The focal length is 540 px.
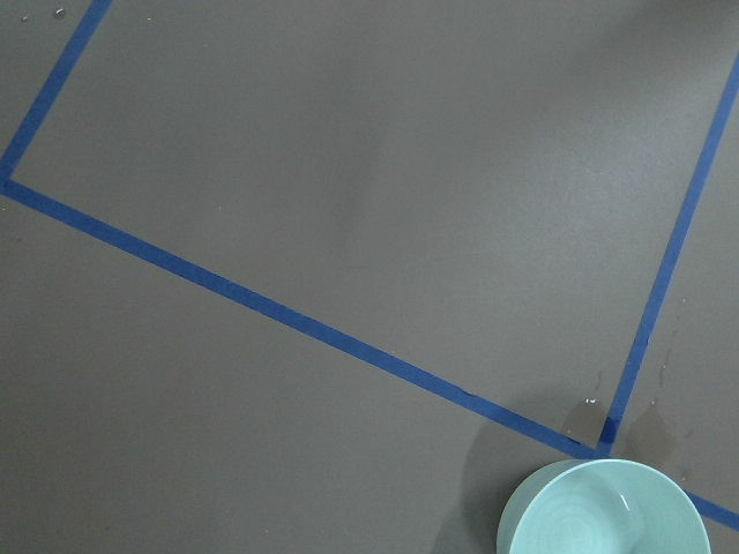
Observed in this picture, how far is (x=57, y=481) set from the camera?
301mm

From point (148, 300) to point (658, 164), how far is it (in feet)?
1.121

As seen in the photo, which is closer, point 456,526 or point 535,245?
point 456,526

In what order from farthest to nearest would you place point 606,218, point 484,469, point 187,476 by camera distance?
point 606,218
point 484,469
point 187,476

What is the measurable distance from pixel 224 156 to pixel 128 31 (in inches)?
3.80

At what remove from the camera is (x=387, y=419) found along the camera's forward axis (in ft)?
1.071

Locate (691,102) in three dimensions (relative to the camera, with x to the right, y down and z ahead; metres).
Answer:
(0.223, -0.123, 0.370)

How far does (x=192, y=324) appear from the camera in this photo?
31.8 centimetres

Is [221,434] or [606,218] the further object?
[606,218]

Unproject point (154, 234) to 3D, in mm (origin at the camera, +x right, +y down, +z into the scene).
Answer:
(-128, -27, 319)

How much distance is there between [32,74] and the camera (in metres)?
0.318

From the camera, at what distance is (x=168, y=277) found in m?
0.318

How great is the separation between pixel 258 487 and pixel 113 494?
81mm

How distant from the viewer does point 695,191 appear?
1.194ft

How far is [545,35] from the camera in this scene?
0.361 m

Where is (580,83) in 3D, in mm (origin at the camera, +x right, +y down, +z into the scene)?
(142, -132, 361)

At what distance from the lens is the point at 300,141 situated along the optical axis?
1.099 ft

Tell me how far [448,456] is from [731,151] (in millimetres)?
286

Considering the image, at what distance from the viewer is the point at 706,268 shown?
1.183ft

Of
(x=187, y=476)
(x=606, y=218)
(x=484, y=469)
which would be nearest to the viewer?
(x=187, y=476)

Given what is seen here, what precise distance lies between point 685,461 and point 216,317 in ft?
1.026

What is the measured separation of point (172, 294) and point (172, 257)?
0.072 feet

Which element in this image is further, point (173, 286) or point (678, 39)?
point (678, 39)
